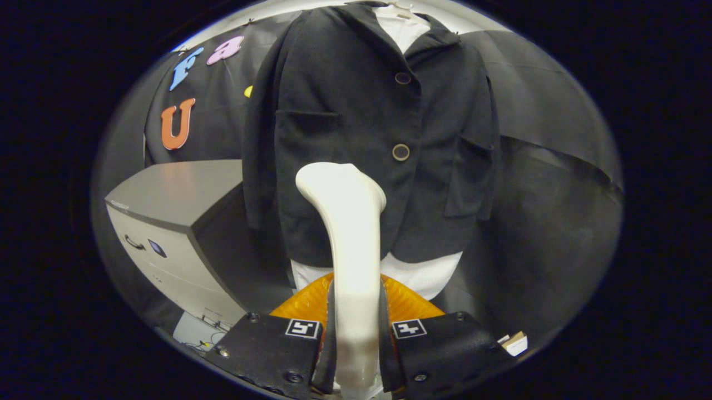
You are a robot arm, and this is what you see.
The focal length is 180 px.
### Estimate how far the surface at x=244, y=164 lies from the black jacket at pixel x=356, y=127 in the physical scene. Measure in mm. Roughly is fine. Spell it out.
one hundred sixty-six millimetres

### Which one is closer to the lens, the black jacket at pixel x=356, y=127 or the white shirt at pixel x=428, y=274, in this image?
the black jacket

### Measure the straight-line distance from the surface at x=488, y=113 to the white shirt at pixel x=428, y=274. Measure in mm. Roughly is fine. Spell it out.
three hundred sixty-seven millimetres

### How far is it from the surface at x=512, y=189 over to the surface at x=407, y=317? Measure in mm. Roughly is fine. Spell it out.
five hundred seventy-four millimetres

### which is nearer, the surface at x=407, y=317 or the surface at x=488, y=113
the surface at x=407, y=317

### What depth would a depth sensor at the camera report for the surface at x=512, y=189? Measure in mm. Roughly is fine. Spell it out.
four hundred eight millimetres

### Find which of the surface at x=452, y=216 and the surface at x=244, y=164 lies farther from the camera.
the surface at x=452, y=216

